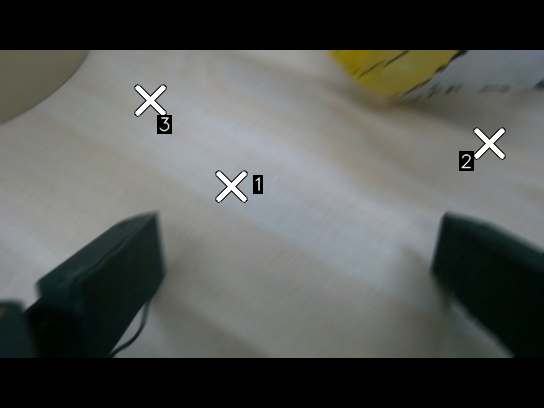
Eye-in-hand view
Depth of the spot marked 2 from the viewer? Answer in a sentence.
Along the camera's viewing axis, the spot marked 2 is 0.12 m out.
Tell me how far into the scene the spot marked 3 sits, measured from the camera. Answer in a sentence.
The spot marked 3 lies at roughly 0.13 m from the camera.
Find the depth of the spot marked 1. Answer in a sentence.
The spot marked 1 is at a depth of 0.11 m.
